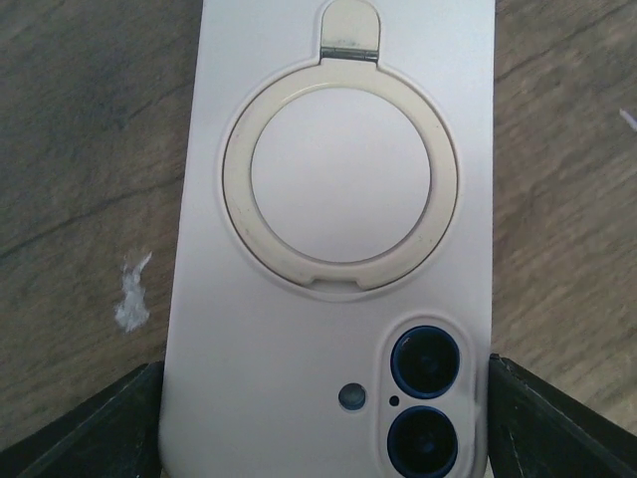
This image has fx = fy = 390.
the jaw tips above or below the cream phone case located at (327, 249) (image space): below
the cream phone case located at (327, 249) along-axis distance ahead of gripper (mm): 10
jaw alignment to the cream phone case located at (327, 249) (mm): right by 1, then up by 32
